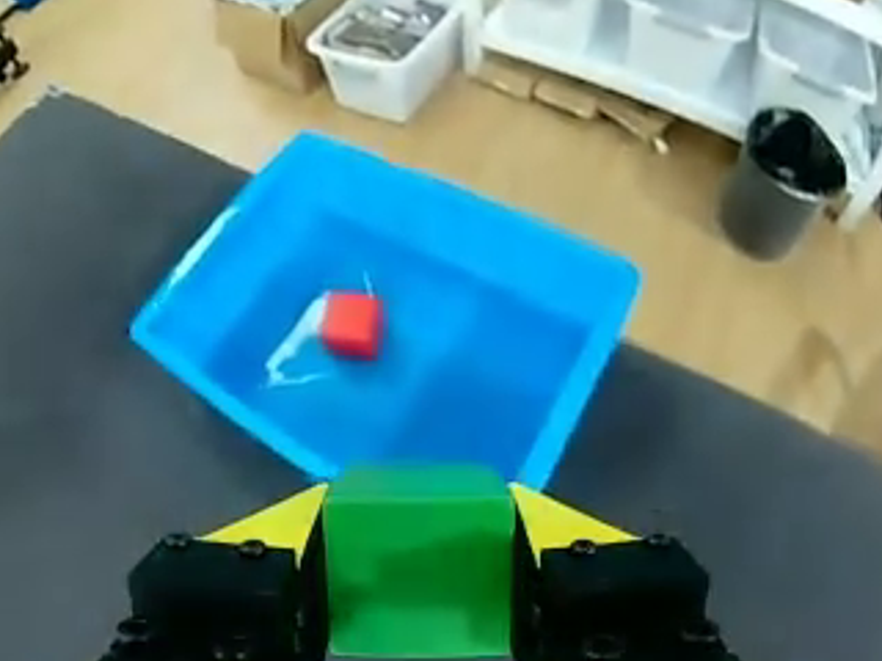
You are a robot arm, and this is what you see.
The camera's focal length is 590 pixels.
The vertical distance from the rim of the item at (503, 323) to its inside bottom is 2.7 in.
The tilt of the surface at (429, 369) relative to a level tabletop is 1°.
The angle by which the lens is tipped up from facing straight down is 27°.
